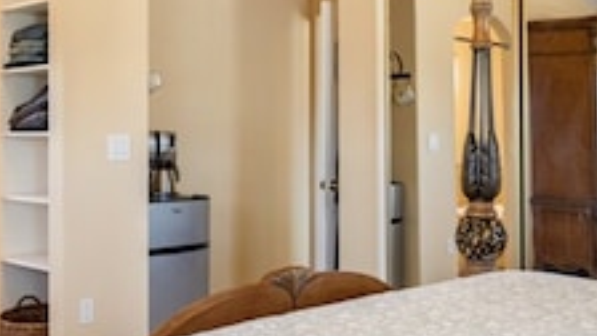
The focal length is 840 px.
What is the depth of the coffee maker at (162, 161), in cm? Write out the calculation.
Endpoints: (163, 130), (164, 200)
True size ≈ 37.4 cm
Size in pixels = √((164 - 163)² + (200 - 130)²) = 70 px
Depth = focal length × true size / size in pixels = 840 × 37.4 / 70 = 448.8 cm
